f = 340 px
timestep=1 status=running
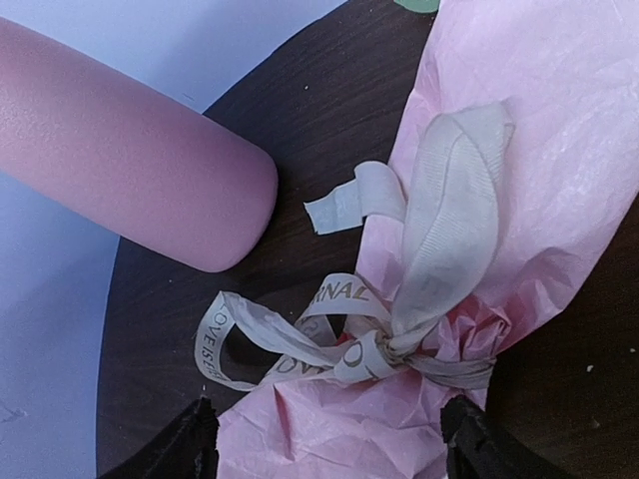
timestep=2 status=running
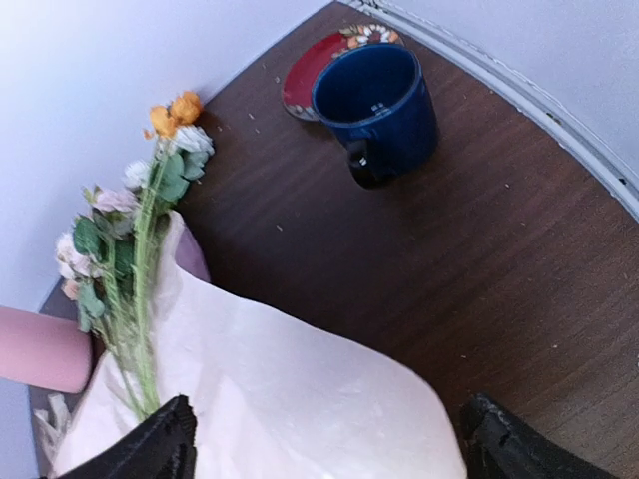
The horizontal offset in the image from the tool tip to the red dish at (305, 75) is 2.7 centimeters left.
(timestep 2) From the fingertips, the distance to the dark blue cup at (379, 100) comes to 26.8 centimeters.
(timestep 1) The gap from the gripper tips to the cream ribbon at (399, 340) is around 4.6 centimeters.
